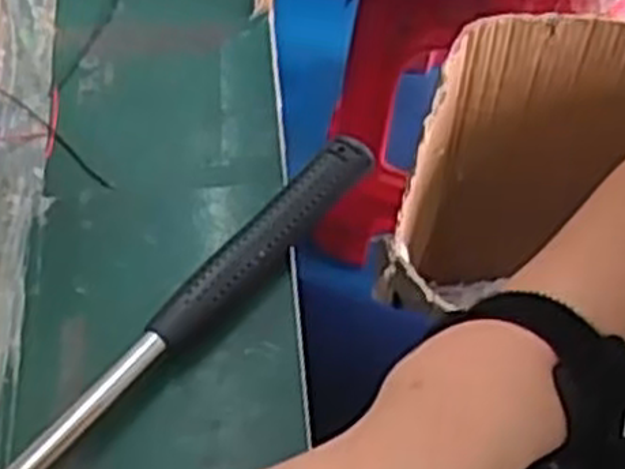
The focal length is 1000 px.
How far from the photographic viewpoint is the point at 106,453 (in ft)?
1.226

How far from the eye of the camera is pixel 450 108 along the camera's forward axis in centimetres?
83.6

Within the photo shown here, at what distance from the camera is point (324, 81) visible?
1.518 metres

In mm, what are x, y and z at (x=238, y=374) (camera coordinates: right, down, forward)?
(-29, 56, 395)

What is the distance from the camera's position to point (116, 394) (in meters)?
0.378

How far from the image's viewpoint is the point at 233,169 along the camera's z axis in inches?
18.13

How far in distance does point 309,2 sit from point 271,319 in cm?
107.2

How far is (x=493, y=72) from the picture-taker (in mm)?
925

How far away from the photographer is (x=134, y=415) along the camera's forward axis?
382mm

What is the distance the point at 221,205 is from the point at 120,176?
0.049 m

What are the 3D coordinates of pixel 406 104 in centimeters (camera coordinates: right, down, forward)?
(13.2, -18.1, 141.5)

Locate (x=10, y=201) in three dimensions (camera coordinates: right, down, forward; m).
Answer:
(-0.133, -0.014, 0.448)

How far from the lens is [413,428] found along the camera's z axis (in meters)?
0.313

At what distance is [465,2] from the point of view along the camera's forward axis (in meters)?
1.020

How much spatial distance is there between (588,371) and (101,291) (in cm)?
20.2
